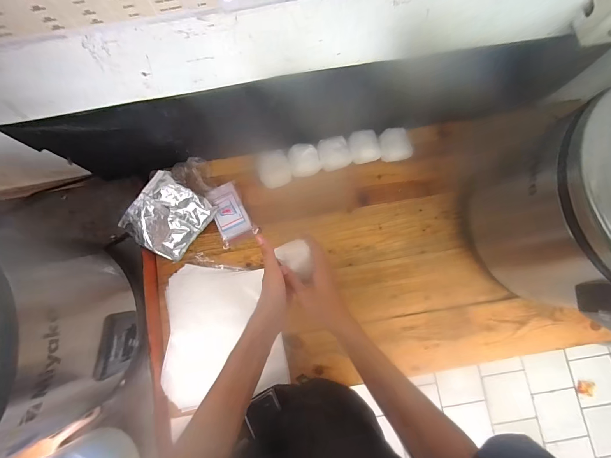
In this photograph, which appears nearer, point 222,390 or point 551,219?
point 222,390

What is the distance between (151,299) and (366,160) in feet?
1.95

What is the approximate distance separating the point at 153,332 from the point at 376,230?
556 mm

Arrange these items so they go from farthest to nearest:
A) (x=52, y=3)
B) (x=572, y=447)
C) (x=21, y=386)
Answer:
1. (x=572, y=447)
2. (x=21, y=386)
3. (x=52, y=3)

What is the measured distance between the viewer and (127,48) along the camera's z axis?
41.6 cm

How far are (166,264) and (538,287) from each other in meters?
0.79

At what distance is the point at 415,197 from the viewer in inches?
28.83

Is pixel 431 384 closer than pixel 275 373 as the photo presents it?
No

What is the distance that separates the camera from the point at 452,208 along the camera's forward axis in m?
0.73

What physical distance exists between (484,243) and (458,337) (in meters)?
0.22

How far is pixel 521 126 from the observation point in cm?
66.1

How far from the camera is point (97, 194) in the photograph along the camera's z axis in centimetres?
68.4

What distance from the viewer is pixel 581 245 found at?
16.72 inches

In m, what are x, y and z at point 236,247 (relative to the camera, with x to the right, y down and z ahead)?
(-0.168, 0.044, 0.733)

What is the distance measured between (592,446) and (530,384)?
1.029 ft

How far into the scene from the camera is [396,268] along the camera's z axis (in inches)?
28.24

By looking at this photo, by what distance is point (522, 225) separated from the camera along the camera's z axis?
1.742 ft

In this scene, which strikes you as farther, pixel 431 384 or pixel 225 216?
pixel 431 384

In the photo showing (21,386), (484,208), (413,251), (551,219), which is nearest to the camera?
(21,386)

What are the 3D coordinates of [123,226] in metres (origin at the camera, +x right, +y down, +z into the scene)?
(-0.402, -0.006, 0.670)

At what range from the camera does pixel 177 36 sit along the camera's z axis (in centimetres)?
40.8

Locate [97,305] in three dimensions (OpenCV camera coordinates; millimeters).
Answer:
(-443, 163, 646)

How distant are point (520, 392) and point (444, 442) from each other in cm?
121.5
